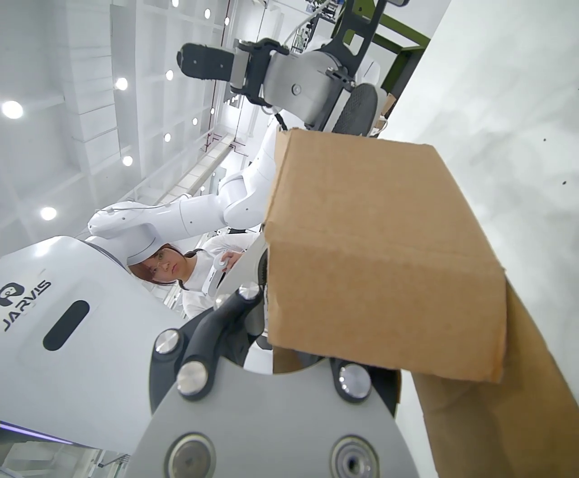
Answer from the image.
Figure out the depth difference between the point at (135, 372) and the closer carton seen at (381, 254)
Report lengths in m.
0.234
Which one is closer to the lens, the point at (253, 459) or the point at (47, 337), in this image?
point at (253, 459)
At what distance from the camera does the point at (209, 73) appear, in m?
0.152
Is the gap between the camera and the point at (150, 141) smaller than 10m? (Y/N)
Y
